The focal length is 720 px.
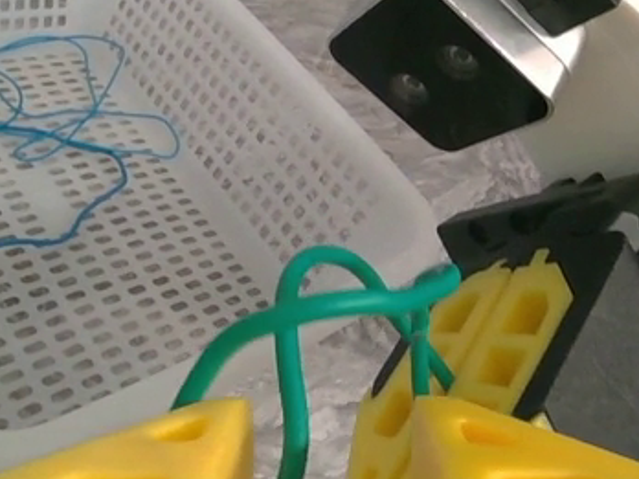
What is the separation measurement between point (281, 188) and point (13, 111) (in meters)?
0.178

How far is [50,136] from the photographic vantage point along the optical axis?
17.23 inches

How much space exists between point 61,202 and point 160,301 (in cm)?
8.5

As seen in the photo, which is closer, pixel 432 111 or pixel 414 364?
pixel 414 364

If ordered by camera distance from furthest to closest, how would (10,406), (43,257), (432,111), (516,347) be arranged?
(43,257) > (10,406) > (432,111) > (516,347)

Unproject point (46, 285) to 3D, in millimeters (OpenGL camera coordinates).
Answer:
(-142, -23, -378)

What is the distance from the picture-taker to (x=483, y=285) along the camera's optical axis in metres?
0.149

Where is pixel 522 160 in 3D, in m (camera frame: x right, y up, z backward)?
(0.191, 0.075, -0.673)

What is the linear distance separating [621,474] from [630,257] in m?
0.060

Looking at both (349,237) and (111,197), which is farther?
(111,197)

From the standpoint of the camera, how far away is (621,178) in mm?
146

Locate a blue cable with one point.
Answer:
[30, 118]

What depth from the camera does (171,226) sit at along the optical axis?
43.8 cm

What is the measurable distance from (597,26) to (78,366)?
0.296 m

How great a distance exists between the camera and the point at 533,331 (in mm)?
132

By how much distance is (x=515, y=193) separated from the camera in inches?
24.79

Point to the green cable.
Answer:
(287,333)

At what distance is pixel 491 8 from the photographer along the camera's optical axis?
0.135 metres

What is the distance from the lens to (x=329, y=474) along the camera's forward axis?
0.382 m

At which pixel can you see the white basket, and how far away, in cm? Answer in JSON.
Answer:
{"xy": [276, 118], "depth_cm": 42.4}
